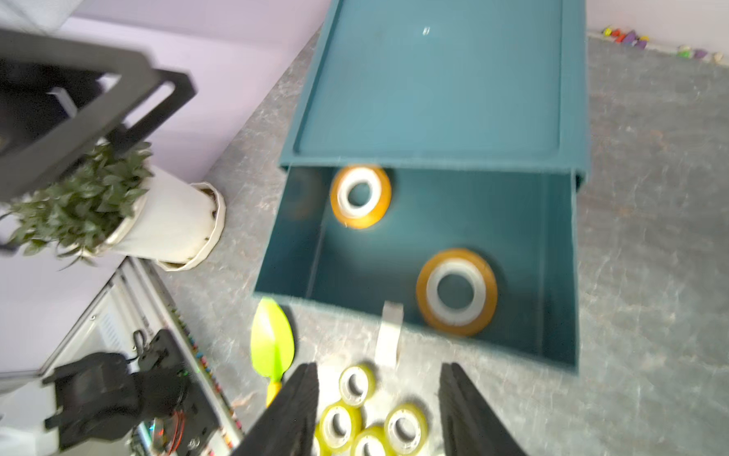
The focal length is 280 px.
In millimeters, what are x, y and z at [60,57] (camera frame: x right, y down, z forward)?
(-119, -62, 112)

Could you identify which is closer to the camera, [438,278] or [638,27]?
[438,278]

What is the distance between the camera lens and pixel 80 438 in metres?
0.312

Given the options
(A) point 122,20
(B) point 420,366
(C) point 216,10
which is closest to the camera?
(B) point 420,366

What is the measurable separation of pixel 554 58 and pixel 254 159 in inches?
20.10

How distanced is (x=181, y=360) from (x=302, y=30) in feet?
2.099

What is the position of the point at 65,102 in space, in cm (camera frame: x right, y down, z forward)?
(-12.3, -4.8, 11.8)

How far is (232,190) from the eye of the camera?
0.541 m

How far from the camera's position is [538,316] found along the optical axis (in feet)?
0.563

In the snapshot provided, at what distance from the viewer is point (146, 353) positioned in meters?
0.478

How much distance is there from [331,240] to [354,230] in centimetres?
2.1

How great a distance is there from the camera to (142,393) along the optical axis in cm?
37.7

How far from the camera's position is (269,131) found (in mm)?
549

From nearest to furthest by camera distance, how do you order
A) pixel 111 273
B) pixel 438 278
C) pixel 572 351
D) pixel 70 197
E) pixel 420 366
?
pixel 572 351, pixel 438 278, pixel 420 366, pixel 70 197, pixel 111 273

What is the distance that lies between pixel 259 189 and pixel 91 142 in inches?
15.97

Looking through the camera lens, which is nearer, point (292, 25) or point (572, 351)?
point (572, 351)

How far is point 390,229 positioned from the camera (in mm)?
225

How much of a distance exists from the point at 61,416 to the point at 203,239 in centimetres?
25.9

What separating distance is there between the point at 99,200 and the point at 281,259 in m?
0.326

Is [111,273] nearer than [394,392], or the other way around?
[394,392]

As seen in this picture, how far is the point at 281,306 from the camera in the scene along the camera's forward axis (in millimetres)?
422

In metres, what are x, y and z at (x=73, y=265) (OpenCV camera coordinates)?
(-0.537, 0.065, 0.533)

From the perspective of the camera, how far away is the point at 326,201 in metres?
0.245
